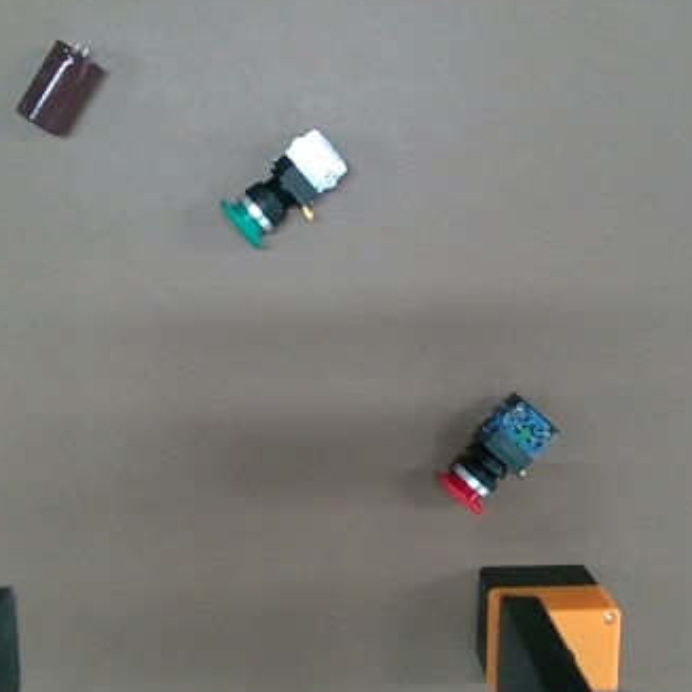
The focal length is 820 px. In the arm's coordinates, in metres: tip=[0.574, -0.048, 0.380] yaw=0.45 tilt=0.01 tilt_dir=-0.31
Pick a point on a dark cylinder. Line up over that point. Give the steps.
Dark cylinder: at (62, 89)
Where the gripper would land: (291, 333)
Error right in the image: about -0.135 m
Error up in the image: about 0.154 m
Image right, in the arm's axes = (cos(yaw), sin(yaw)) = (cos(0.45), sin(0.45)) = (0.900, 0.435)
Image up, in the arm's axes = (-sin(yaw), cos(yaw)) = (-0.435, 0.900)
Move = error right * image right + error up * image up = -0.135 * (0.900, 0.435) + 0.154 * (-0.435, 0.900) = (-0.188, 0.080) m
Target = tip + move = (0.574, -0.048) + (-0.188, 0.080) = (0.386, 0.032) m
Length of the move = sqrt((-0.188)^2 + 0.080^2) = 0.204 m
Already lined up (within 0.02 m)? 0.204 >= 0.02, so no
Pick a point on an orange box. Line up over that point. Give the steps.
Orange box: at (589, 642)
Where the gripper would land: (291, 333)
Error right in the image: about 0.186 m
Error up in the image: about -0.191 m
Image right, in the arm's axes = (cos(yaw), sin(yaw)) = (cos(0.45), sin(0.45)) = (0.900, 0.435)
Image up, in the arm's axes = (-sin(yaw), cos(yaw)) = (-0.435, 0.900)
Move = error right * image right + error up * image up = 0.186 * (0.900, 0.435) + (-0.191) * (-0.435, 0.900) = (0.250, -0.091) m
Target = tip + move = (0.574, -0.048) + (0.250, -0.091) = (0.824, -0.139) m
Length of the move = sqrt(0.250^2 + (-0.091)^2) = 0.266 m
Already lined up (within 0.02 m)? 0.266 >= 0.02, so no
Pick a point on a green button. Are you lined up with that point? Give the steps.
Green button: at (284, 193)
Where the gripper would land: (291, 333)
Error right in the image: about -0.002 m
Error up in the image: about 0.091 m
Image right, in the arm's axes = (cos(yaw), sin(yaw)) = (cos(0.45), sin(0.45)) = (0.900, 0.435)
Image up, in the arm's axes = (-sin(yaw), cos(yaw)) = (-0.435, 0.900)
Move = error right * image right + error up * image up = -0.002 * (0.900, 0.435) + 0.091 * (-0.435, 0.900) = (-0.041, 0.081) m
Target = tip + move = (0.574, -0.048) + (-0.041, 0.081) = (0.533, 0.033) m
Length of the move = sqrt((-0.041)^2 + 0.081^2) = 0.091 m
Lined up (within 0.02 m)? 0.091 >= 0.02, so no
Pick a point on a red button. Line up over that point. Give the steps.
Red button: at (496, 451)
Where the gripper would land: (291, 333)
Error right in the image: about 0.132 m
Error up in the image: about -0.076 m
Image right, in the arm's axes = (cos(yaw), sin(yaw)) = (cos(0.45), sin(0.45)) = (0.900, 0.435)
Image up, in the arm's axes = (-sin(yaw), cos(yaw)) = (-0.435, 0.900)
Move = error right * image right + error up * image up = 0.132 * (0.900, 0.435) + (-0.076) * (-0.435, 0.900) = (0.152, -0.011) m
Target = tip + move = (0.574, -0.048) + (0.152, -0.011) = (0.726, -0.059) m
Length of the move = sqrt(0.152^2 + (-0.011)^2) = 0.152 m
Already lined up (within 0.02 m)? 0.152 >= 0.02, so no
